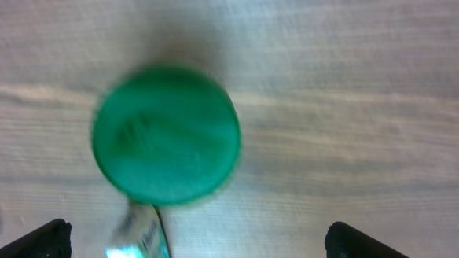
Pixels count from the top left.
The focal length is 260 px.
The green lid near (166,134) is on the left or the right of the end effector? left
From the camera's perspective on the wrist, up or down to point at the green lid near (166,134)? up
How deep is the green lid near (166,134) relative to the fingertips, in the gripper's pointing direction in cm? 2.7
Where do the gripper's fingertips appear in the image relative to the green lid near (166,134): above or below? below
